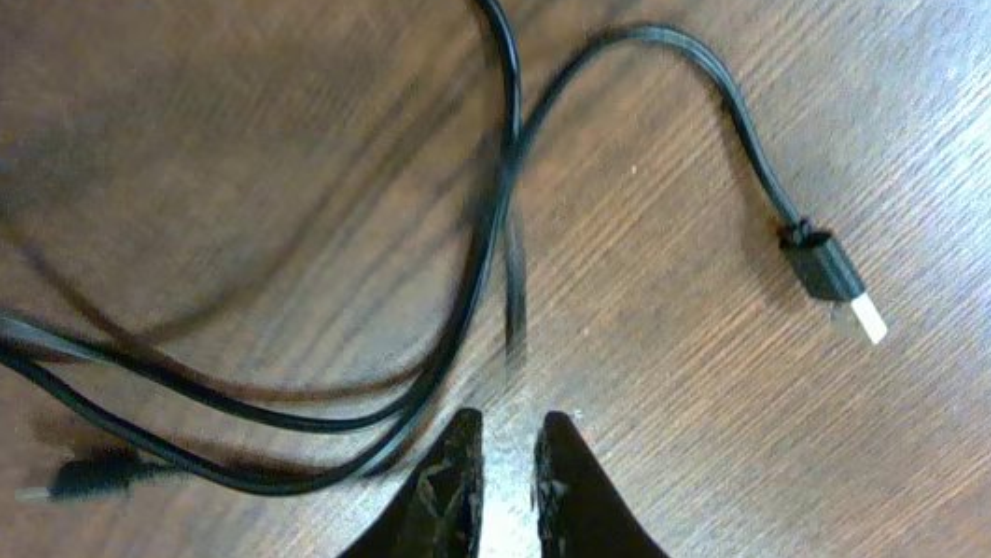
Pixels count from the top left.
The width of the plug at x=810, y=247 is 1.2 centimeters.
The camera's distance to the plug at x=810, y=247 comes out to 14.0 centimeters.
